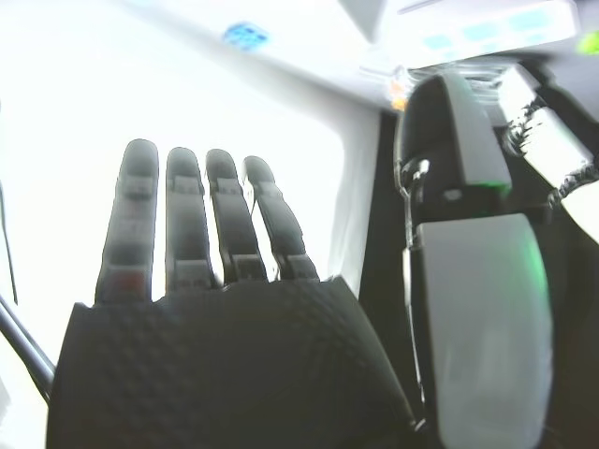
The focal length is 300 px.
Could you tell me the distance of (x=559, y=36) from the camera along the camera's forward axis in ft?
1.007

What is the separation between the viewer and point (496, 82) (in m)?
0.385

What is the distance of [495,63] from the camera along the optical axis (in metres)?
0.362

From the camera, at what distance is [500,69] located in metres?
0.364

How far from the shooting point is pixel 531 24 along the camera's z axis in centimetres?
28.6

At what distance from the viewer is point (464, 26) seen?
0.295m
